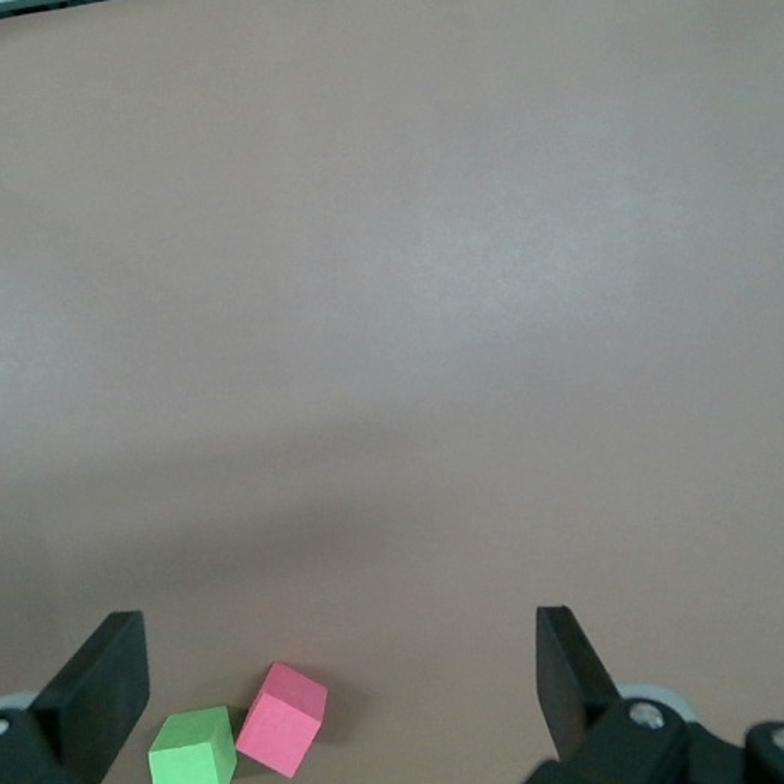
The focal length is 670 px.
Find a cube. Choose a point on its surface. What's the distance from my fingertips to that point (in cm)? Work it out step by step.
Where the fingertips would meet: pixel (342, 616), depth ≈ 16.4 cm
Cube: pixel (282, 728), depth ≈ 59.3 cm
Ahead = object depth - fingertip depth = 59.3 - 16.4 = 42.9 cm
Right of the fingertips ≈ -8.3 cm
Down from the fingertips ≈ 25.8 cm
Total distance = sqrt(ahead^2 + right^2 + down^2) = sqrt(42.9^2 + (-8.3)^2 + 25.8^2) = 50.7 cm
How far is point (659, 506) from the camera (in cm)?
63.1
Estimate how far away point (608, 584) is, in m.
0.636
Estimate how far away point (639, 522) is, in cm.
63.2
